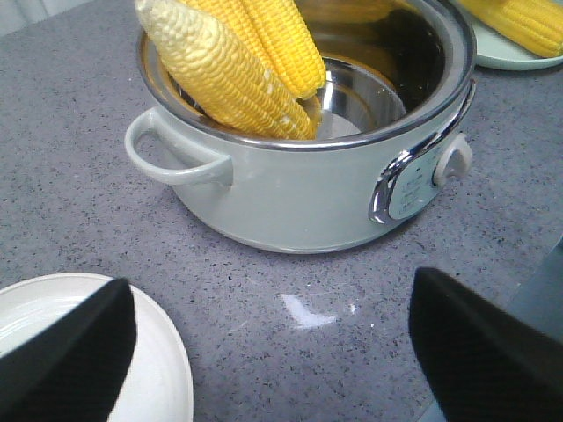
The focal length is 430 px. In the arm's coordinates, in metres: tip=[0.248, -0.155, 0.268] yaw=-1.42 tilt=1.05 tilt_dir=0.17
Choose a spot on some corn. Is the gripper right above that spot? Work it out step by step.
Corn: pixel (204, 56)
Where the gripper would land: below the image
Offset right in the image ~ -0.034 m
Offset up in the image ~ 0.139 m
Image right, in the arm's axes = (cos(yaw), sin(yaw)) = (cos(-1.42), sin(-1.42)) = (0.150, -0.989)
Image up, in the arm's axes = (-sin(yaw), cos(yaw)) = (0.989, 0.150)
Move = offset right * image right + offset up * image up = -0.034 * (0.150, -0.989) + 0.139 * (0.989, 0.150) = (0.132, 0.054) m
Goal = tip + move = (0.248, -0.155) + (0.132, 0.054) = (0.380, -0.101) m
Length of the move = sqrt(0.132**2 + 0.054**2) = 0.143 m
Lined up (within 0.02 m)? 0.143 >= 0.02, so no
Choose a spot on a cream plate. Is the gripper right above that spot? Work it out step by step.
Cream plate: pixel (157, 391)
Where the gripper would land: below the image
Offset right in the image ~ -0.074 m
Offset up in the image ~ 0.022 m
Image right, in the arm's axes = (cos(yaw), sin(yaw)) = (cos(-1.42), sin(-1.42)) = (0.150, -0.989)
Image up, in the arm's axes = (-sin(yaw), cos(yaw)) = (0.989, 0.150)
Move = offset right * image right + offset up * image up = -0.074 * (0.150, -0.989) + 0.022 * (0.989, 0.150) = (0.011, 0.076) m
Goal = tip + move = (0.248, -0.155) + (0.011, 0.076) = (0.259, -0.079) m
Length of the move = sqrt(0.011**2 + 0.076**2) = 0.077 m
Lined up (within 0.02 m)? 0.077 >= 0.02, so no
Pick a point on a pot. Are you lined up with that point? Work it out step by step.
Pot: pixel (331, 192)
Where the gripper would land: below the image
Offset right in the image ~ 0.037 m
Offset up in the image ~ 0.116 m
Image right, in the arm's axes = (cos(yaw), sin(yaw)) = (cos(-1.42), sin(-1.42)) = (0.150, -0.989)
Image up, in the arm's axes = (-sin(yaw), cos(yaw)) = (0.989, 0.150)
Move = offset right * image right + offset up * image up = 0.037 * (0.150, -0.989) + 0.116 * (0.989, 0.150) = (0.120, -0.019) m
Goal = tip + move = (0.248, -0.155) + (0.120, -0.019) = (0.368, -0.174) m
Length of the move = sqrt(0.120**2 + (-0.019)**2) = 0.121 m
Lined up (within 0.02 m)? 0.121 >= 0.02, so no
